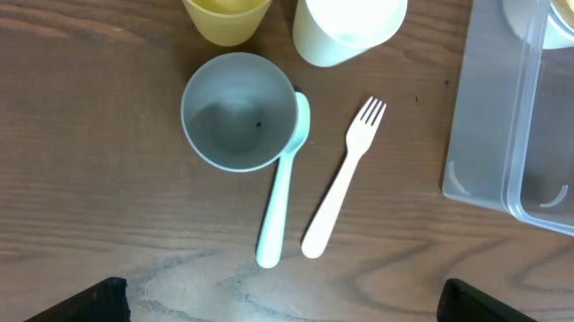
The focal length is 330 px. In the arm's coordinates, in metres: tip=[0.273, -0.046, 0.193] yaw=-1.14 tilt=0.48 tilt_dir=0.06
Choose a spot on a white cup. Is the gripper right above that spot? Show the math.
White cup: pixel (342, 26)
Spot straight below the gripper: (235, 216)
Error right in the picture: about 0.066 m
Error up in the picture: about 0.139 m
Picture right, in the arm's axes = (cos(yaw), sin(yaw)) = (cos(-1.14), sin(-1.14)) = (0.418, -0.909)
Picture up, in the arm's axes = (-sin(yaw), cos(yaw)) = (0.909, 0.418)
Move = error right * picture right + error up * picture up = 0.066 * (0.418, -0.909) + 0.139 * (0.909, 0.418) = (0.154, -0.002) m
New position = tip + move = (0.273, -0.046) + (0.154, -0.002) = (0.427, -0.048) m
Distance to move = sqrt(0.154^2 + (-0.002)^2) = 0.154 m
Lined up (within 0.02 m)? 0.154 >= 0.02, so no
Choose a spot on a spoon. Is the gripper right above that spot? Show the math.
Spoon: pixel (270, 237)
Spot straight below the gripper: (235, 216)
Error right in the picture: about 0.032 m
Error up in the picture: about -0.019 m
Picture right, in the arm's axes = (cos(yaw), sin(yaw)) = (cos(-1.14), sin(-1.14)) = (0.418, -0.909)
Picture up, in the arm's axes = (-sin(yaw), cos(yaw)) = (0.909, 0.418)
Move = error right * picture right + error up * picture up = 0.032 * (0.418, -0.909) + (-0.019) * (0.909, 0.418) = (-0.004, -0.037) m
New position = tip + move = (0.273, -0.046) + (-0.004, -0.037) = (0.269, -0.083) m
Distance to move = sqrt((-0.004)^2 + (-0.037)^2) = 0.037 m
Lined up (within 0.02 m)? 0.037 >= 0.02, so no
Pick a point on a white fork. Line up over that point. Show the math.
White fork: pixel (364, 125)
Spot straight below the gripper: (235, 216)
Error right in the picture: about 0.121 m
Error up in the picture: about 0.086 m
Picture right, in the arm's axes = (cos(yaw), sin(yaw)) = (cos(-1.14), sin(-1.14)) = (0.418, -0.909)
Picture up, in the arm's axes = (-sin(yaw), cos(yaw)) = (0.909, 0.418)
Move = error right * picture right + error up * picture up = 0.121 * (0.418, -0.909) + 0.086 * (0.909, 0.418) = (0.129, -0.074) m
New position = tip + move = (0.273, -0.046) + (0.129, -0.074) = (0.402, -0.120) m
Distance to move = sqrt(0.129^2 + (-0.074)^2) = 0.149 m
Lined up already (within 0.02 m)? 0.149 >= 0.02, so no
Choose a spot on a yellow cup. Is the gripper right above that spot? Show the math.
Yellow cup: pixel (226, 19)
Spot straight below the gripper: (235, 216)
Error right in the picture: about -0.011 m
Error up in the picture: about 0.141 m
Picture right, in the arm's axes = (cos(yaw), sin(yaw)) = (cos(-1.14), sin(-1.14)) = (0.418, -0.909)
Picture up, in the arm's axes = (-sin(yaw), cos(yaw)) = (0.909, 0.418)
Move = error right * picture right + error up * picture up = -0.011 * (0.418, -0.909) + 0.141 * (0.909, 0.418) = (0.124, 0.069) m
New position = tip + move = (0.273, -0.046) + (0.124, 0.069) = (0.397, 0.023) m
Distance to move = sqrt(0.124^2 + 0.069^2) = 0.142 m
Lined up (within 0.02 m)? 0.142 >= 0.02, so no
